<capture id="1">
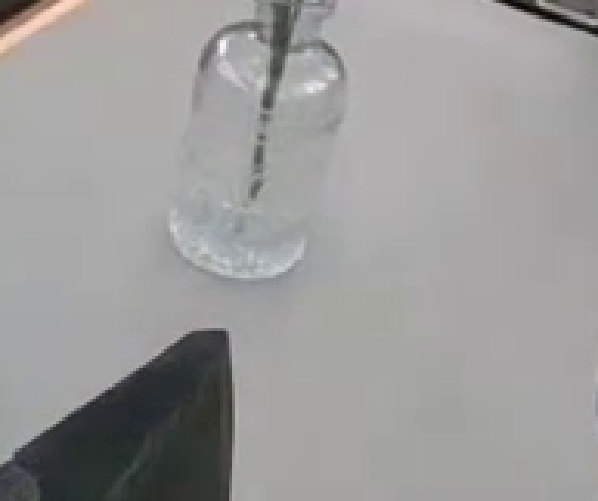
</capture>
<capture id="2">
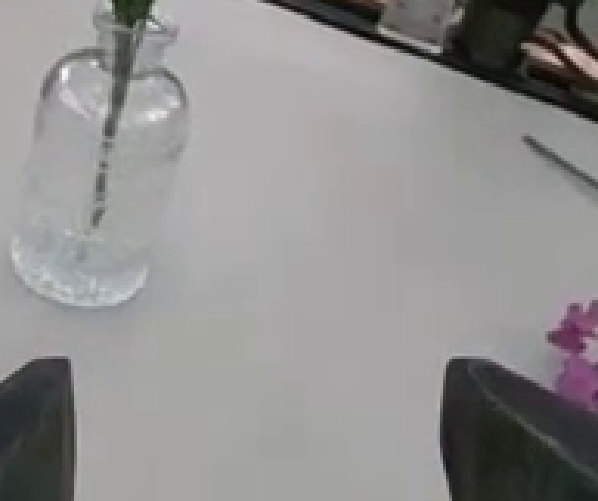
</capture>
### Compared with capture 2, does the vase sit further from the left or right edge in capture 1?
Left

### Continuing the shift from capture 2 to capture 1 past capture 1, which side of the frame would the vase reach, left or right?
Right

